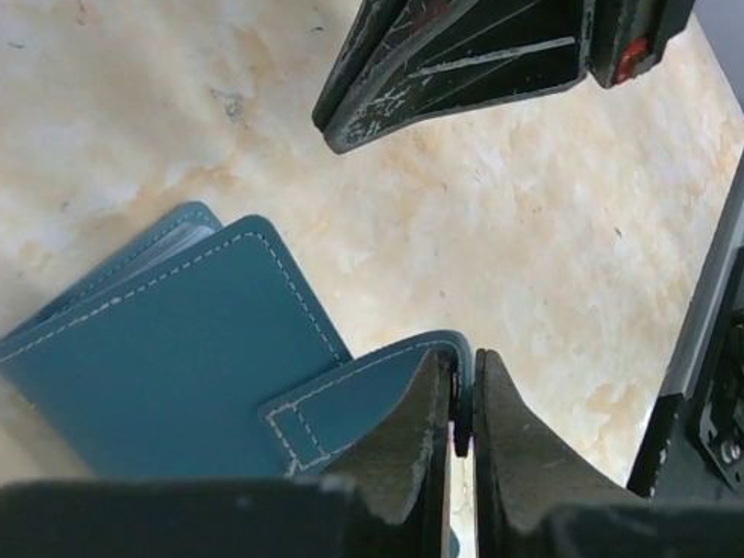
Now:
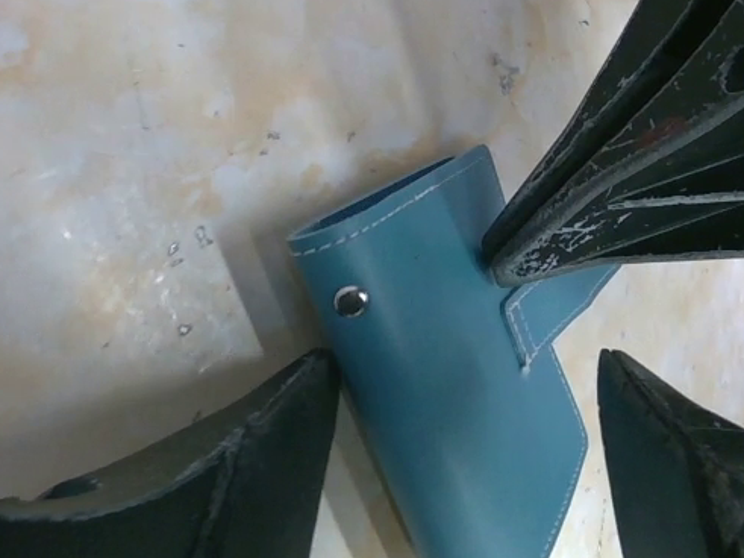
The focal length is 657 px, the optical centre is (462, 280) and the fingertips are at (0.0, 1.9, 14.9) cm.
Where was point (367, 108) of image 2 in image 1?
[75, 177]
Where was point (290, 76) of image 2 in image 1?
out of view
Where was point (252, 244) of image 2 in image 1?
out of view
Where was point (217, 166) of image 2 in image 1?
out of view
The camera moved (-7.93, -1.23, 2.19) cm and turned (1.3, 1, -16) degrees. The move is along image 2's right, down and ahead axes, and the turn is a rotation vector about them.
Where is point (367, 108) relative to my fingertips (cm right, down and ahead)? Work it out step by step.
Match in image 1: (75, 177)
Lens distortion: small
With the camera's turn undone = (75, 177) rotated by (-1.3, -1, 16) degrees = (103, 86)
Parallax in x = 103 − 367 = -264 px
Pixels from centre = 103 − 462 = -359 px
Depth = (focal length × move right − pixels from centre × move ahead) / parallax = (657 × (-7.93) − (-359) × 2.19) / (-264) = (-5210.01 − (-786.21)) / (-264) = -4423.8 / (-264) = 16.8 cm
Right of the camera = (x − centre x) × depth / focal length = (367 − 462) × 16.8 / 657 = -2.4 cm
Down from the camera = (y − centre y) × depth / focal length = (108 − 280) × 16.8 / 657 = -4.4 cm
From the fingertips = (right, down, depth) − fingertips = (-2.4, -4.4, 16.8) − (0.0, 1.9, 14.9) = (-2.4, -6.3, 1.9) cm
Between the fingers? no
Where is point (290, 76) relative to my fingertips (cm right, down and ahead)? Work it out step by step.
Match in image 1: out of view, so can't triangulate
Depth by eye ≈ 14.9 cm
Right of the camera = (x − centre x) × depth / focal length = (290 − 462) × 14.9 / 657 = -3.9 cm
Down from the camera = (y − centre y) × depth / focal length = (76 − 280) × 14.9 / 657 = -4.6 cm
From the fingertips = (right, down, depth) − fingertips = (-3.9, -4.6, 14.9) − (0.0, 1.9, 14.9) = (-3.9, -6.5, 0.0) cm
Between the fingers? no
